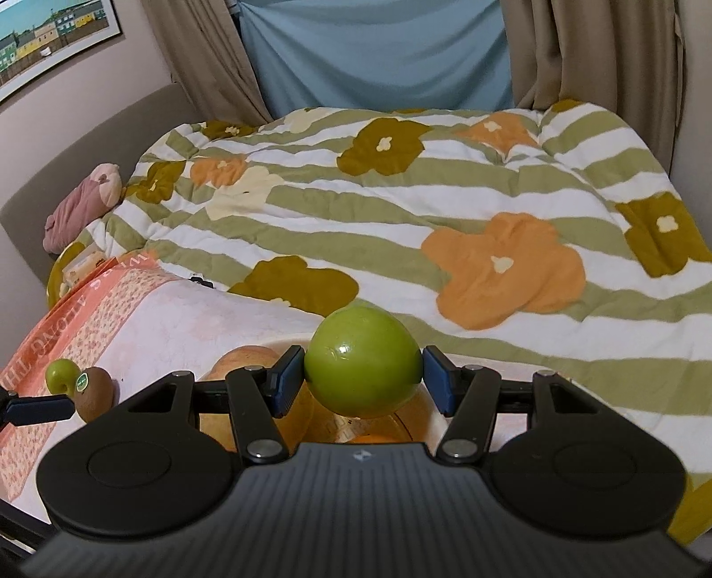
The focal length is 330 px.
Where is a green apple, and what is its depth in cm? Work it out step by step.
Location: (362, 360)
Endpoints: (311, 339), (416, 389)
Size in the image = √((416 − 311)² + (389 − 339)²) = 116 px
Actual size ≈ 4.6 cm
Depth = focal length × actual size / size in the image = 330 × 4.6 / 116 = 13.1 cm
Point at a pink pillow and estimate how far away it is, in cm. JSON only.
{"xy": [97, 193], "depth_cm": 86.1}
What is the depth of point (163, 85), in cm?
130.3
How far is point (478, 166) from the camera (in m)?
0.627
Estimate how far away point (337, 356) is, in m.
0.121
